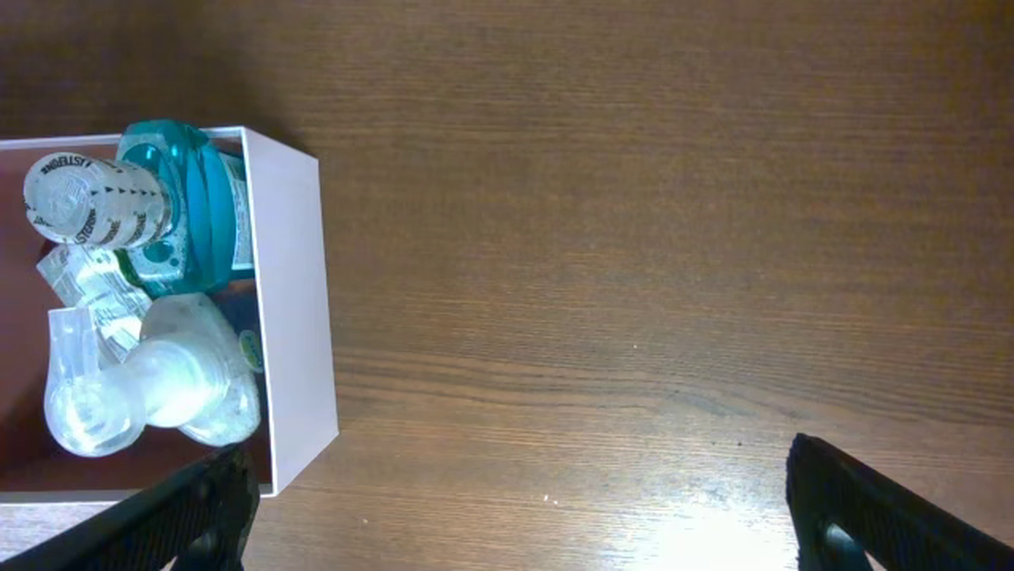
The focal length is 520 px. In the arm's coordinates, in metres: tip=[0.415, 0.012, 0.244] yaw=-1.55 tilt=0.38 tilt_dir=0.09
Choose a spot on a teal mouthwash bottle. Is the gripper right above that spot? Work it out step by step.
Teal mouthwash bottle: pixel (152, 205)
Spot straight below the gripper: (514, 318)
Error right in the image ≈ -0.140 m
Error up in the image ≈ 0.059 m
Image right, in the arm's axes = (cos(yaw), sin(yaw)) = (cos(-1.55), sin(-1.55)) = (0.021, -1.000)
Image up, in the arm's axes = (-sin(yaw), cos(yaw)) = (1.000, 0.021)
Move = error right · image right + error up · image up = -0.140 · (0.021, -1.000) + 0.059 · (1.000, 0.021) = (0.056, 0.141) m
Goal = tip + move = (0.415, 0.012) + (0.056, 0.141) = (0.471, 0.153) m
Length of the move = √(0.056² + 0.141²) = 0.152 m
Lined up (within 0.02 m)? 0.152 ≥ 0.02, so no
